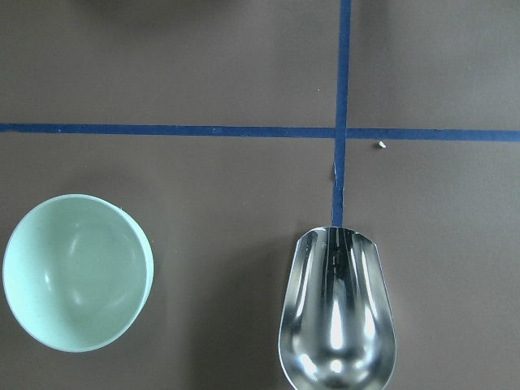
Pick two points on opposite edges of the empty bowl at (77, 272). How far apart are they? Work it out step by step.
Physical size ≈ 13.7 cm
Edge pixels: (41, 343), (110, 204)
Size in the image = sqrt((110 - 41)^2 + (343 - 204)^2) = 155 px
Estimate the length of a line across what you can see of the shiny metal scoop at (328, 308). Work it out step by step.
Physical size ≈ 9.2 cm
Edge pixels: (283, 308), (390, 308)
Size in the image = 390 - 283 = 107 px
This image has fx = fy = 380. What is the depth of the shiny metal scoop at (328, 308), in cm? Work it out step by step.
Depth = focal length * physical size / size in the image = 380 * 9.2 / 107 = 32.7 cm
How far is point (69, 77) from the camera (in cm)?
39.0
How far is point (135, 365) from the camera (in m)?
0.369
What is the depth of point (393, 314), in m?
0.345
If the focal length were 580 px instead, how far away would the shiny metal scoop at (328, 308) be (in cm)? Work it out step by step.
Depth = focal length * physical size / size in the image = 580 * 9.2 / 107 = 49.9 cm
